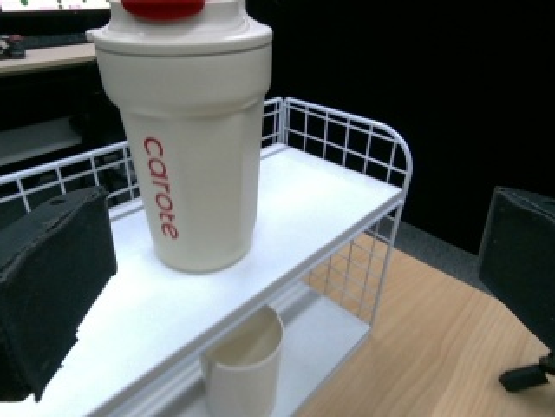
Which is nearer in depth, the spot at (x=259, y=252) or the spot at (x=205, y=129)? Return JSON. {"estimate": "spot at (x=205, y=129)"}
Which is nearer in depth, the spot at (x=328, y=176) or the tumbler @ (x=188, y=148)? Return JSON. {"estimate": "tumbler @ (x=188, y=148)"}
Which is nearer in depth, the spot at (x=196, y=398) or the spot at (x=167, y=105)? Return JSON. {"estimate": "spot at (x=167, y=105)"}
